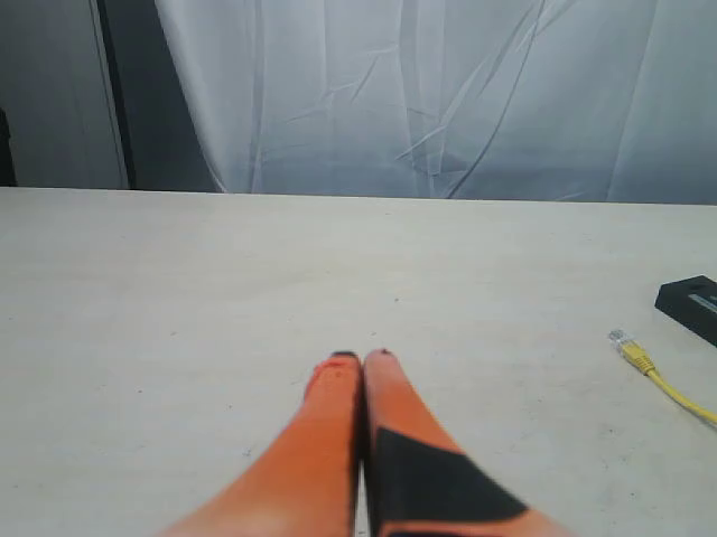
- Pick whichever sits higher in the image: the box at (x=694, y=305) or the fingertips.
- the box at (x=694, y=305)
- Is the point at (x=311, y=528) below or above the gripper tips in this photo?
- below
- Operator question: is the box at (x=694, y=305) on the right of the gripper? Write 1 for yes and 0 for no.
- 1
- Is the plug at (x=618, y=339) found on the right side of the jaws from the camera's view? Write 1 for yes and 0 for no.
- 1
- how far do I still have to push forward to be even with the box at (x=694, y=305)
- 320 mm
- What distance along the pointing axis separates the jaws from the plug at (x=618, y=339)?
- 300 mm
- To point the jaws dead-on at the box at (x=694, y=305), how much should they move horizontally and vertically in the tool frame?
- 282 mm to the right and 142 mm down
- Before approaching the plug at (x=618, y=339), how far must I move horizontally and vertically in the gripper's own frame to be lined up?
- 214 mm to the right and 162 mm down
